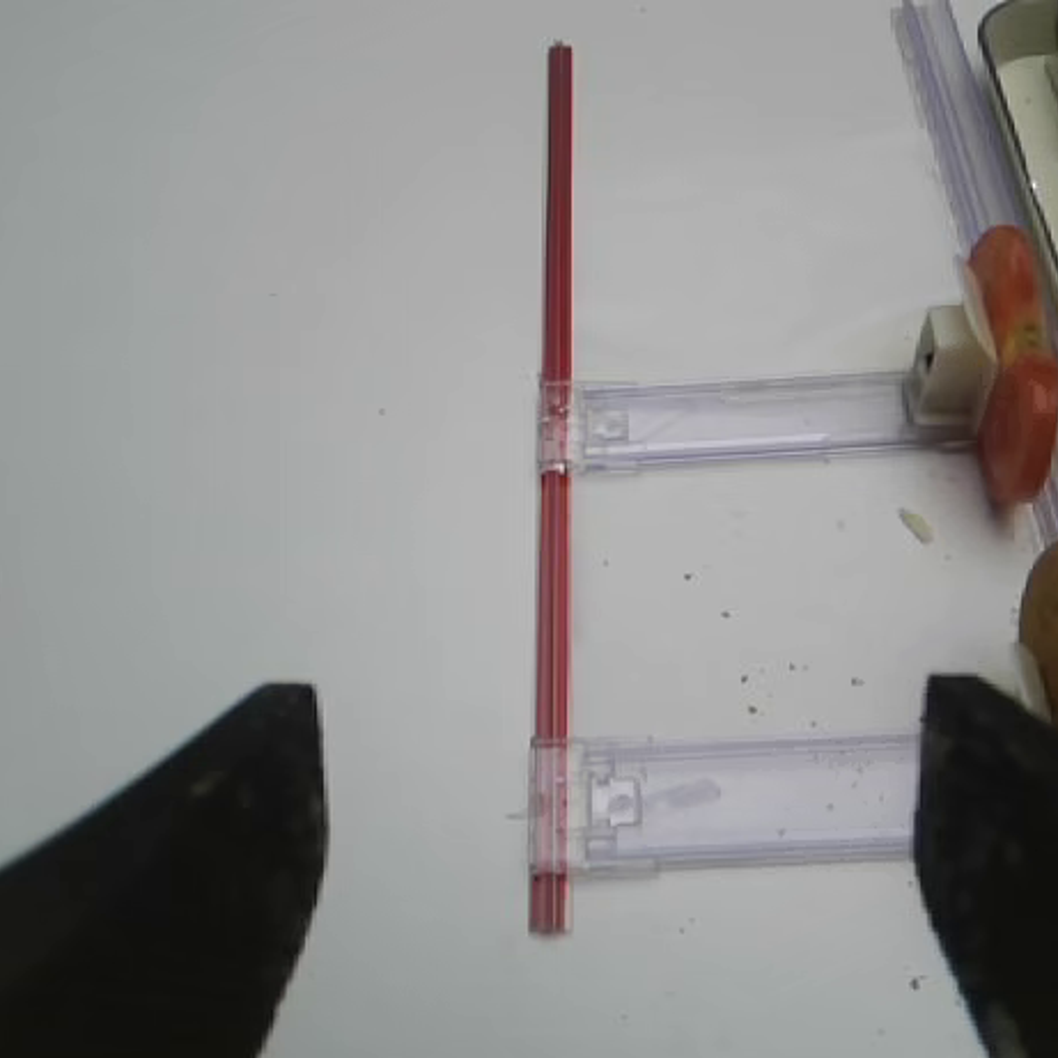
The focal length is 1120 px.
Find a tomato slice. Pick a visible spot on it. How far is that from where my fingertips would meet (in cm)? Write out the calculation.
Where the fingertips would meet: pixel (622, 758), depth ~ 12.1 cm
Tomato slice: pixel (1020, 418), depth ~ 34.2 cm
Ahead = object depth - fingertip depth = 34.2 - 12.1 = 22.1 cm
Right of the fingertips ~ 12.2 cm
Down from the fingertips ~ -5.2 cm
Straight-line distance = sqrt(ahead**2 + right**2 + down**2) = sqrt(22.1**2 + 12.2**2 + (-5.2)**2) = 25.8 cm
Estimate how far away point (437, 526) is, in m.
0.393
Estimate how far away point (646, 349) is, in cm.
43.0
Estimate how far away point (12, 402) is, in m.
0.439
